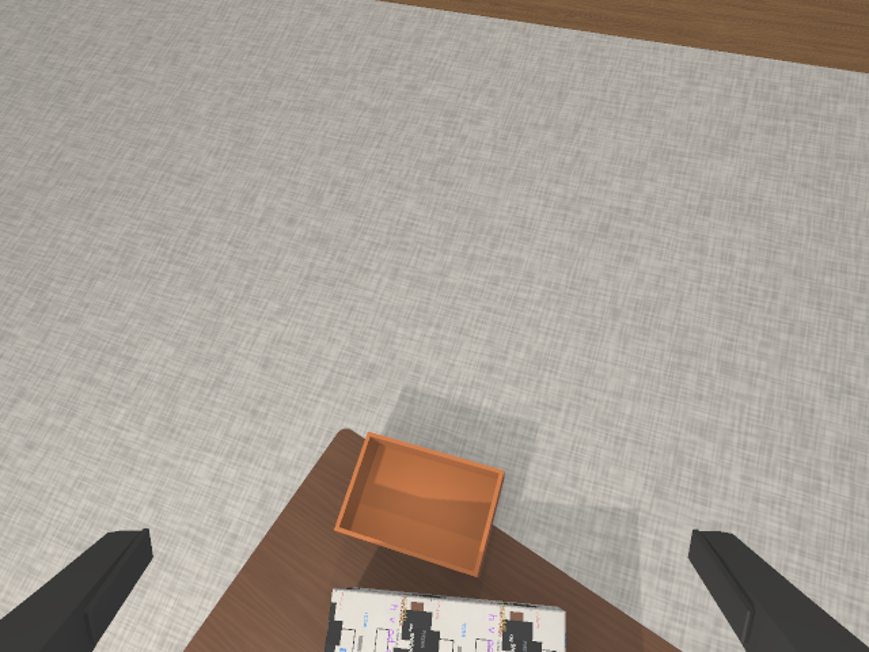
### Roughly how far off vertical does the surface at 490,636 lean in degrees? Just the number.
90

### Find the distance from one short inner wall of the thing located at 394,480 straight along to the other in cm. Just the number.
10.6

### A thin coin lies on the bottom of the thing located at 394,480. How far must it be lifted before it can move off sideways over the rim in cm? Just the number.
3.5

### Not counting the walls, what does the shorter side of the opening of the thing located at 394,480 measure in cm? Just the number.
7.2

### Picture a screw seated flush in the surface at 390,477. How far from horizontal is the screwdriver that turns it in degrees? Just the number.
90

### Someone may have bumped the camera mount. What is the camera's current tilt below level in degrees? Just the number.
66

